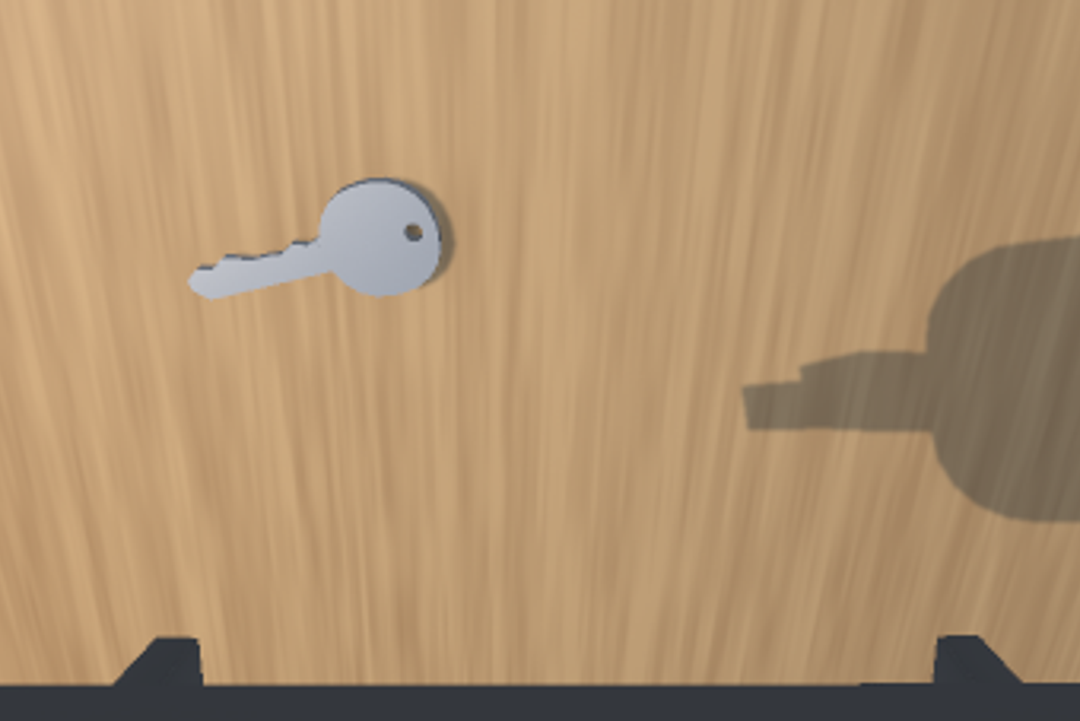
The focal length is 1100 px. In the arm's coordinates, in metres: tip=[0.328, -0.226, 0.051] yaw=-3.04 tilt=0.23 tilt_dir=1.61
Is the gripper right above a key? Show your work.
Key: pixel (344, 246)
Spot straight below the gripper: (575, 344)
Gap right in the picture: about -0.050 m
Gap up in the picture: about 0.025 m
Picture right, in the arm's axes = (cos(yaw), sin(yaw)) = (cos(-3.04), sin(-3.04)) = (-0.995, -0.101)
Picture up, in the arm's axes = (-sin(yaw), cos(yaw)) = (0.101, -0.995)
Move = gap right * picture right + gap up * picture up = -0.050 * (-0.995, -0.101) + 0.025 * (0.101, -0.995) = (0.052, -0.020) m
Target = tip + move = (0.328, -0.226) + (0.052, -0.020) = (0.380, -0.246) m
Distance to move = sqrt(0.052^2 + (-0.020)^2) = 0.056 m
Lined up (within 0.02 m)? 0.056 >= 0.02, so no
